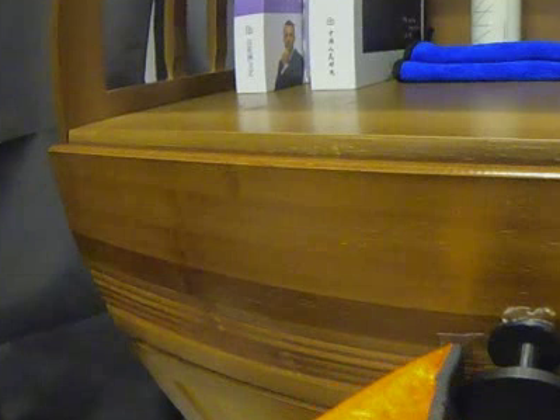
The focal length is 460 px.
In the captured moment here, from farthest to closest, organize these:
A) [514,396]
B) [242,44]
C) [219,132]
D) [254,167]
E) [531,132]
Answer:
[242,44] → [219,132] → [254,167] → [531,132] → [514,396]

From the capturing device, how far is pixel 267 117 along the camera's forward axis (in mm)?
210

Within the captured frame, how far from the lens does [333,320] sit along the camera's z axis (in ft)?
0.563

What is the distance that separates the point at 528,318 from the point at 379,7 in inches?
10.90

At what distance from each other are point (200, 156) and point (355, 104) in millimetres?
86

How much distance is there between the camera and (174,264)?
0.216m

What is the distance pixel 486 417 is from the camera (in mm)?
108

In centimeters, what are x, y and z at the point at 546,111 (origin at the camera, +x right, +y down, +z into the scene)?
(10.2, -4.5, 15.4)

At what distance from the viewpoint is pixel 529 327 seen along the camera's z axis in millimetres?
117

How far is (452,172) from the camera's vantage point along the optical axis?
0.124 metres

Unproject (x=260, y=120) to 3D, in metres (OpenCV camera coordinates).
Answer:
(-0.010, -0.044, 0.203)

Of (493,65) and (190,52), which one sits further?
(190,52)

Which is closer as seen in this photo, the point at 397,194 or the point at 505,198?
the point at 505,198

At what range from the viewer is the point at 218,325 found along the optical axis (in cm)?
21.5

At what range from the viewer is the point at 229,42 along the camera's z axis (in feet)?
1.197

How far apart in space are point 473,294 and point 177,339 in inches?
6.88

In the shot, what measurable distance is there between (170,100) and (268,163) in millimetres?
195
